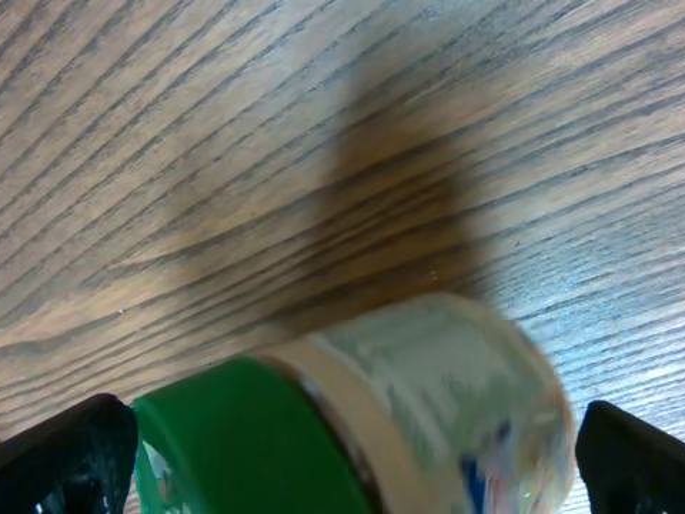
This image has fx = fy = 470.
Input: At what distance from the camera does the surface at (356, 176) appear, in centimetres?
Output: 13.3 cm
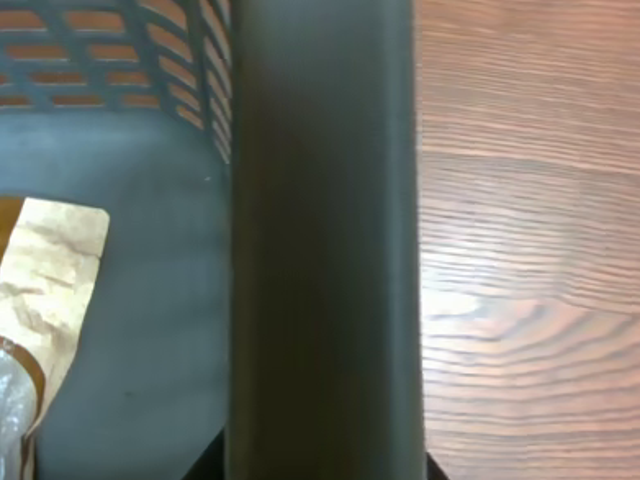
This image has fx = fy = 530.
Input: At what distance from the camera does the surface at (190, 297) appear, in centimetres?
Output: 28.8 cm
